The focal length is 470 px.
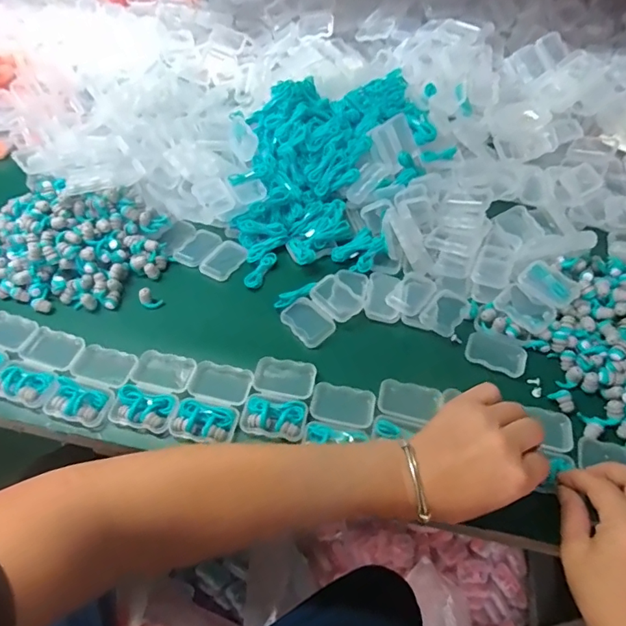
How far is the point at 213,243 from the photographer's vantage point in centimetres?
56.8

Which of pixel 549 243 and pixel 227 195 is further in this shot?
pixel 227 195

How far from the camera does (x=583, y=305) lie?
489 millimetres

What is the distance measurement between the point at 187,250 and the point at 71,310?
0.460 ft

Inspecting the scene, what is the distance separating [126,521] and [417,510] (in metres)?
0.182

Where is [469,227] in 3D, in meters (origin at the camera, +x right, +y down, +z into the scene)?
(0.178, -0.097, 0.540)

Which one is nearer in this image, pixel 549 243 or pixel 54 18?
pixel 549 243

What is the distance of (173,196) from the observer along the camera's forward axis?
0.568 meters

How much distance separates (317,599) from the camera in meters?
0.544

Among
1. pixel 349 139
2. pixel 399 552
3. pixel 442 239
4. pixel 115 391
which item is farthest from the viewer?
pixel 399 552

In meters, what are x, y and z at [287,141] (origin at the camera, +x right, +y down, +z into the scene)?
(-0.031, -0.208, 0.575)

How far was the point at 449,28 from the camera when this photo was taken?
0.649 metres

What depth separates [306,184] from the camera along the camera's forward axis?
0.582m

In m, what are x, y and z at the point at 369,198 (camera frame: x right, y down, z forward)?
(0.065, -0.131, 0.543)

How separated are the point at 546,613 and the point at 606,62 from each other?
89.9cm

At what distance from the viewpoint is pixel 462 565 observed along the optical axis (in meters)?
0.895

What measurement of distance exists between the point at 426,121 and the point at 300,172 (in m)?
0.175

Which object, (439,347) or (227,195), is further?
(227,195)

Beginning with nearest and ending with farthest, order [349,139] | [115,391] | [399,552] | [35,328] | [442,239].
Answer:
1. [115,391]
2. [35,328]
3. [442,239]
4. [349,139]
5. [399,552]

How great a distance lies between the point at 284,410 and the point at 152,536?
0.173m

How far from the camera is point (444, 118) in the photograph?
61.5 centimetres

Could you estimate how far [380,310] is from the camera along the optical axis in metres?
0.507

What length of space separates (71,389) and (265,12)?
25.19 inches
